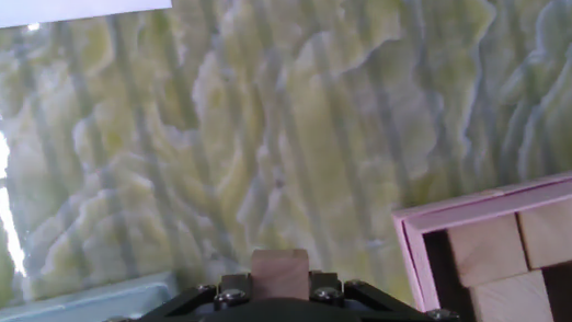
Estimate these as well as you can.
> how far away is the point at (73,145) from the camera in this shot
41.4 centimeters
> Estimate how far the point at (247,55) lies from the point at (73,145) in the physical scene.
16.2 centimeters
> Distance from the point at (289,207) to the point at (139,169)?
12.9 centimeters
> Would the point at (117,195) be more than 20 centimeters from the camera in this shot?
yes
